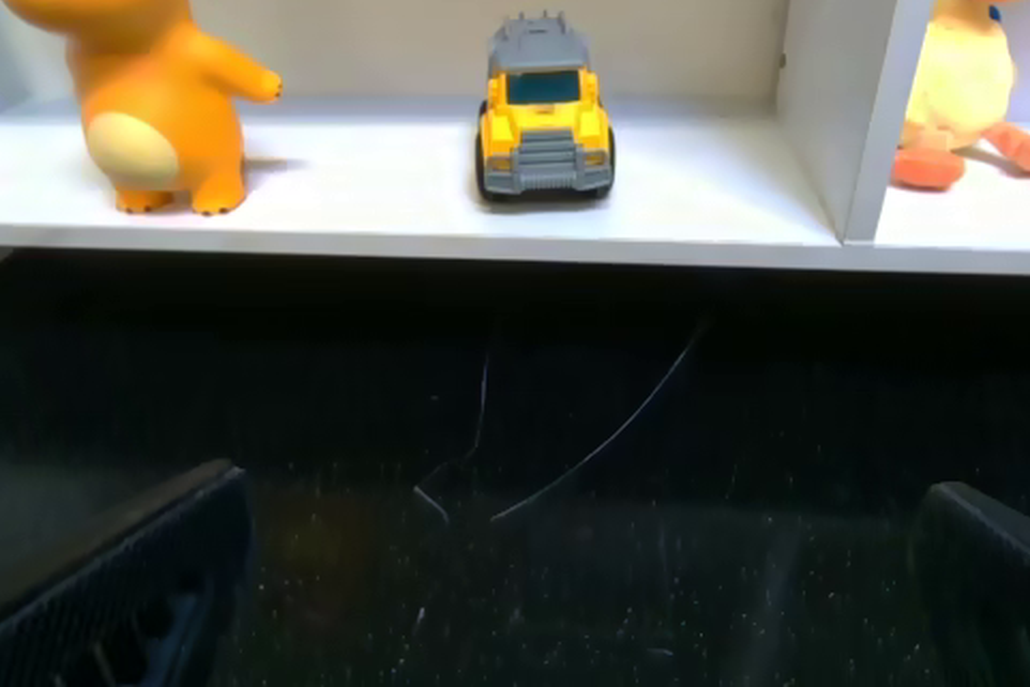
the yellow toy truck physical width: 54 millimetres
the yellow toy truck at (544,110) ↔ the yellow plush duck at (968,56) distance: 203 millimetres
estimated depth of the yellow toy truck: 302 millimetres
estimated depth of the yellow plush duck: 324 millimetres
